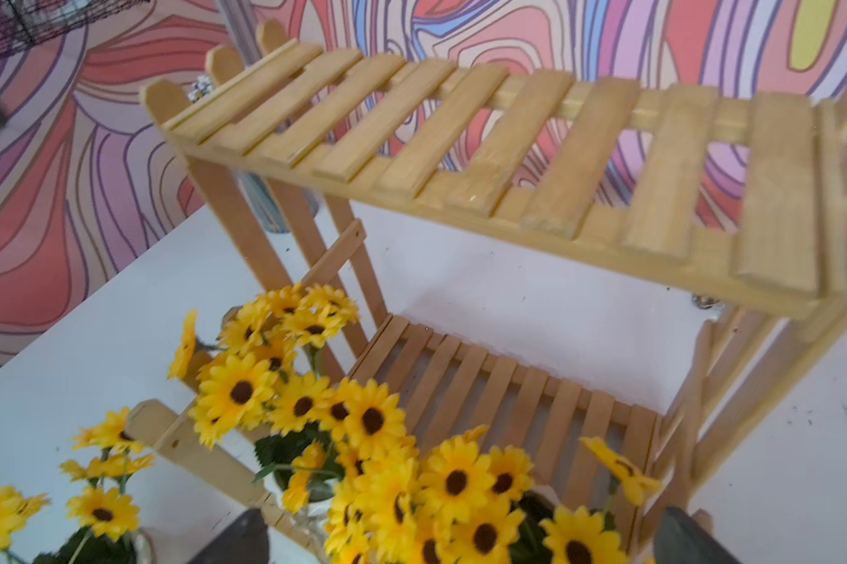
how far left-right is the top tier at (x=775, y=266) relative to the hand Maybe 8.7 centimetres to the right.
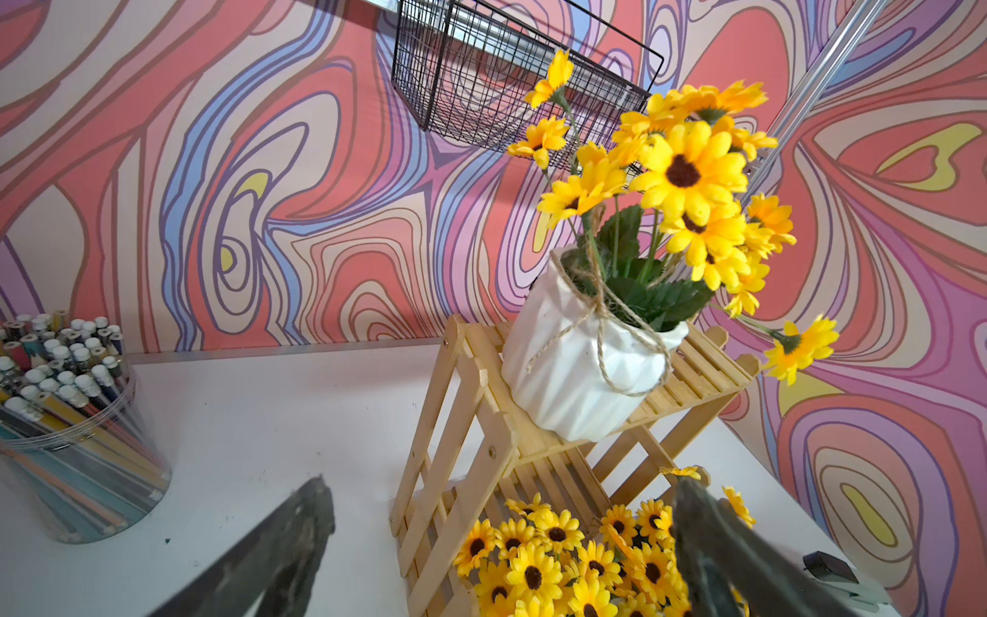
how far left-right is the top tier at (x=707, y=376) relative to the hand Maybe 19.4 centimetres to the right.
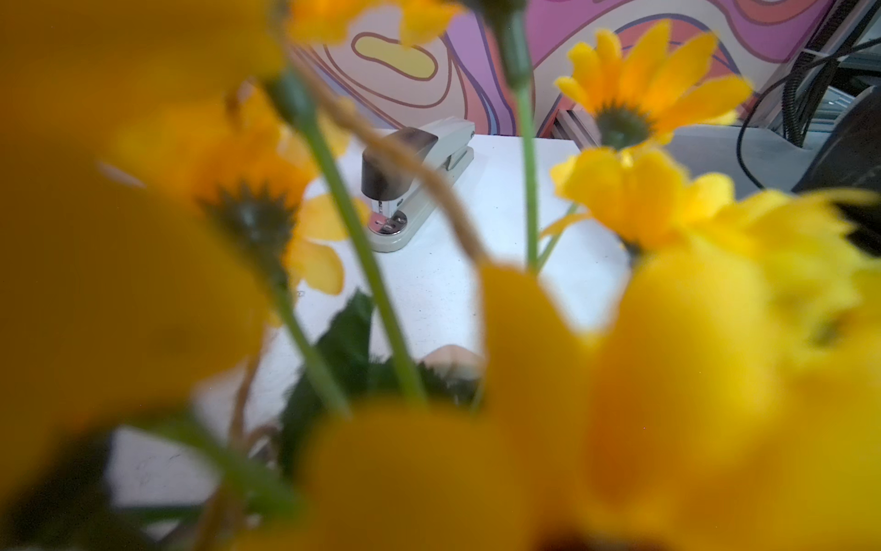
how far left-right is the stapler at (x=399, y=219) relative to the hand Maybe 3.1 centimetres to the left.
